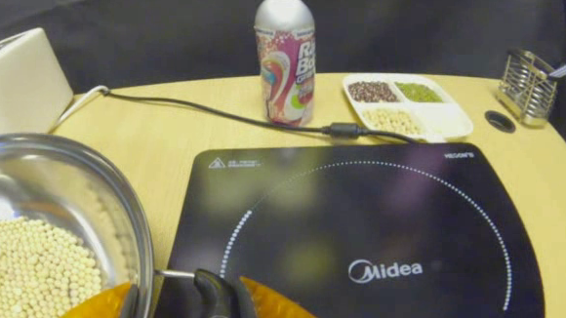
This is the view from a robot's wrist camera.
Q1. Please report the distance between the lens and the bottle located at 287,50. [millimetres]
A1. 307 mm, roughly.

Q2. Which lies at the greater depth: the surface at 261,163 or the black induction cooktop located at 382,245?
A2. The surface at 261,163, it's more distant.

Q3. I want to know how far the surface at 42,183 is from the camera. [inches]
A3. The surface at 42,183 sits about 7.1 in away.

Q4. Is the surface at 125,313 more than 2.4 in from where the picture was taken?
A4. yes

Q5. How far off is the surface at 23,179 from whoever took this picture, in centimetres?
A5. That's 17.9 cm.

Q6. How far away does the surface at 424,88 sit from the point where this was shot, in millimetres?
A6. I'd estimate 433 mm.

